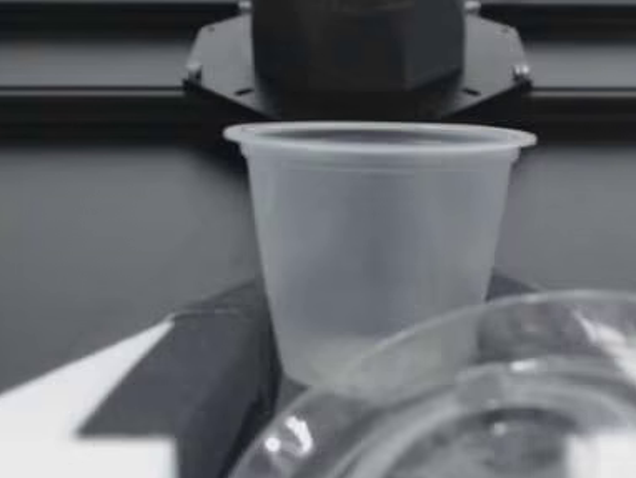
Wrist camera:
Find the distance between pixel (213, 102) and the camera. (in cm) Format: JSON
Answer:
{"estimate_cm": 61.0}
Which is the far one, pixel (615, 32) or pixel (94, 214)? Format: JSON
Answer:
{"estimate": "pixel (615, 32)"}
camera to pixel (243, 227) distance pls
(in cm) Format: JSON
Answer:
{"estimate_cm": 51.4}
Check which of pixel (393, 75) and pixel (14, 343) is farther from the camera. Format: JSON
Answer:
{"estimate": "pixel (393, 75)"}
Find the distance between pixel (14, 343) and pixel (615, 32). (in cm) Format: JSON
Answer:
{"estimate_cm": 47.7}
